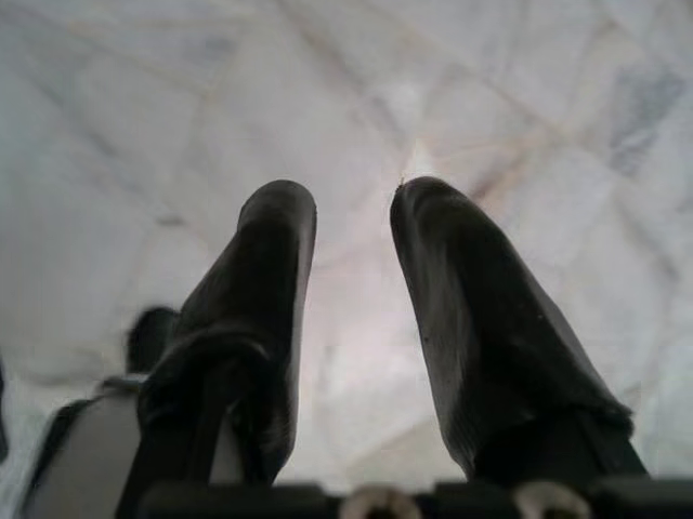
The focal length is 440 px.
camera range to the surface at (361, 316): 67.3 centimetres
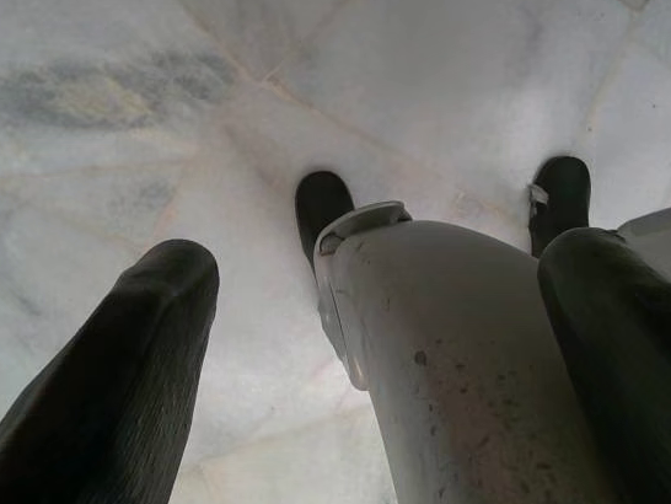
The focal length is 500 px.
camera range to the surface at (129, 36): 50.1 centimetres
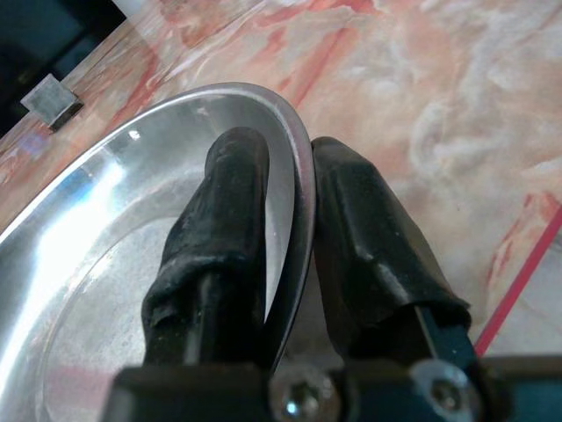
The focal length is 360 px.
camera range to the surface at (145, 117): 18.5 centimetres
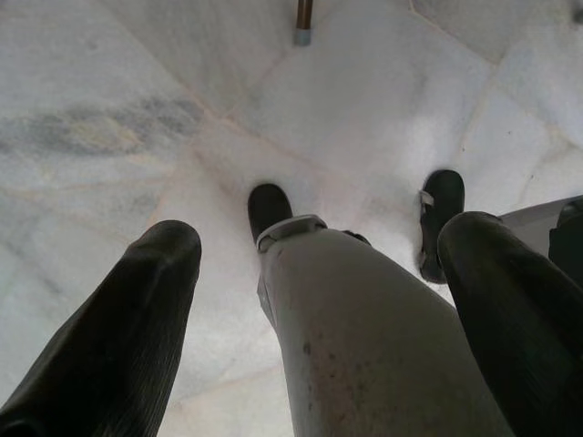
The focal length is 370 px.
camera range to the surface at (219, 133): 53.3 centimetres
